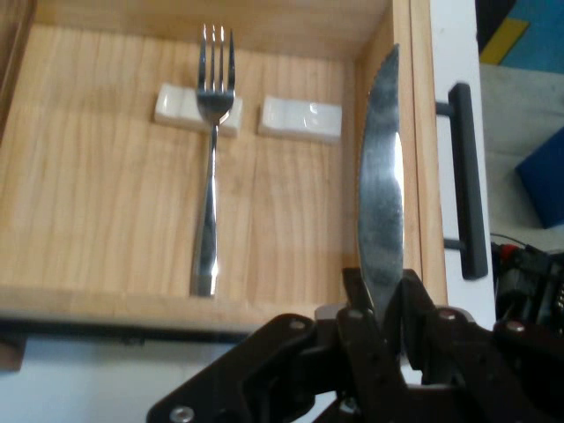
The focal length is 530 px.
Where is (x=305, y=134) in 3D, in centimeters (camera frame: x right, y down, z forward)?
(2.1, -6.9, 48.0)

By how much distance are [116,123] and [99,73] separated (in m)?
0.055

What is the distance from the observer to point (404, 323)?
16.0 cm

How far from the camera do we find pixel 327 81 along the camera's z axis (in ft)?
1.692

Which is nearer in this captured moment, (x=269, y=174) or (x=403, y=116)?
(x=403, y=116)

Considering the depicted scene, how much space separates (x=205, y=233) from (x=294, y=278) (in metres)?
0.084

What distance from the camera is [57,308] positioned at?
0.342 meters

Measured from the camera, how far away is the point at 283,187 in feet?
1.548

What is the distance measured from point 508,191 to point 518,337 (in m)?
1.180

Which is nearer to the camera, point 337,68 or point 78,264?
point 78,264

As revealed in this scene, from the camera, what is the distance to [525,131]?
128.6 centimetres

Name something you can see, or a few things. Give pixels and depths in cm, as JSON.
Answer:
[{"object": "black handle", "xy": [467, 181], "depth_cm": 46.1}, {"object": "blade", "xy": [381, 195], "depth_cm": 17.0}]

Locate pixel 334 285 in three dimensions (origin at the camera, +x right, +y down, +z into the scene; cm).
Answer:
(4.4, 6.3, 45.1)

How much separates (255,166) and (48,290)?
0.665 ft

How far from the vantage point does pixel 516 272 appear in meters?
0.788

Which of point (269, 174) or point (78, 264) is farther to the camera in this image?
point (269, 174)

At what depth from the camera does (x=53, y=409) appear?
41.1 cm

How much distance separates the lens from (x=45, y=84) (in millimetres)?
479
